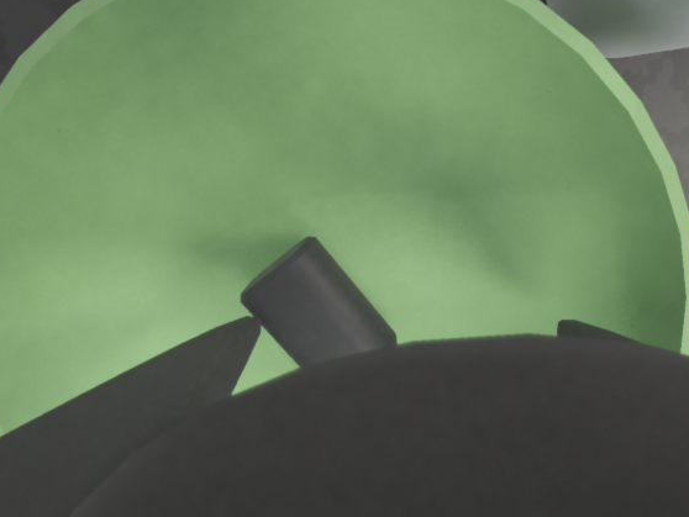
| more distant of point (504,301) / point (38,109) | point (504,301) |
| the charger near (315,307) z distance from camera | 0.120 metres |
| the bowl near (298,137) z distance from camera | 0.127 metres |
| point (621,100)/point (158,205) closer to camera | point (621,100) |
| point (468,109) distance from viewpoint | 0.110 metres |
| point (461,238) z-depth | 0.135 metres |
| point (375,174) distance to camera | 0.131 metres |
